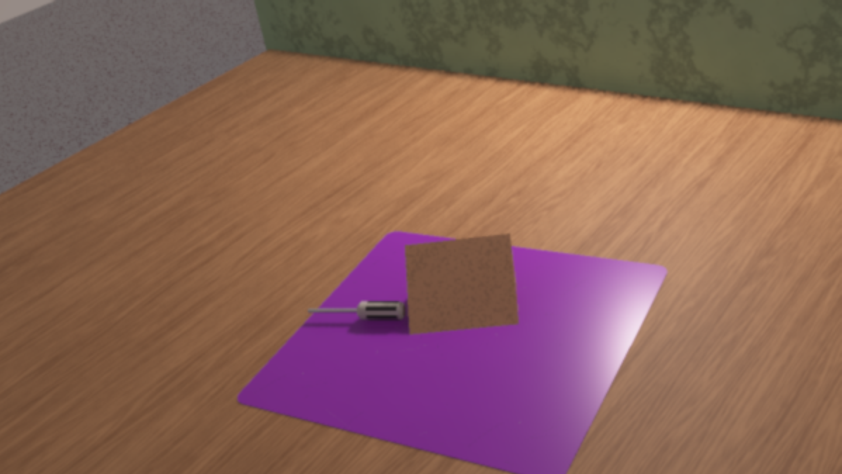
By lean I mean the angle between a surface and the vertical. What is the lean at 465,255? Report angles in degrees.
51°
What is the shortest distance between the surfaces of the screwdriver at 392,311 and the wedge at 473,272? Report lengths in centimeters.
0.5 cm
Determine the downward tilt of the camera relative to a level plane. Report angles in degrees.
30°
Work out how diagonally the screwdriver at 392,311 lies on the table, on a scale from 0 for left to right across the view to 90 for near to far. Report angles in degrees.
12°
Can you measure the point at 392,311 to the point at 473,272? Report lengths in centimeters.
8.7 cm
